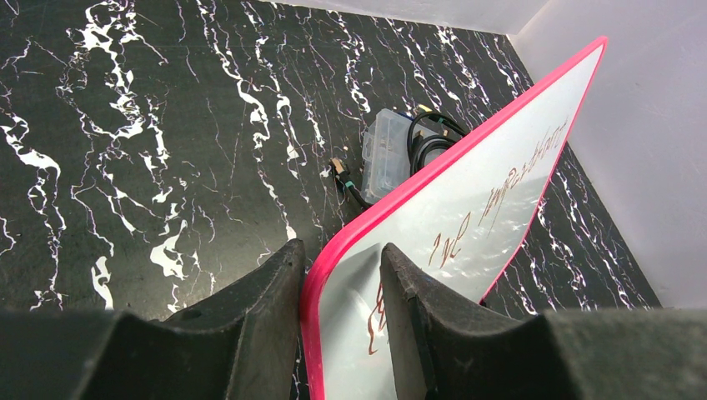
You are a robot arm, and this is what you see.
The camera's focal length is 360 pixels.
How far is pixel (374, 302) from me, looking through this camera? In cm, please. 17.3 centimeters.
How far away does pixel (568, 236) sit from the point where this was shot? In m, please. 0.661 meters.
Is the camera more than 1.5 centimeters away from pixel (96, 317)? Yes.
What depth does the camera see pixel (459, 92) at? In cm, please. 68.0 centimeters.
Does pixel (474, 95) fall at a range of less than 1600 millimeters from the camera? Yes.
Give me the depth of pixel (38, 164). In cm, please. 31.3 centimeters.
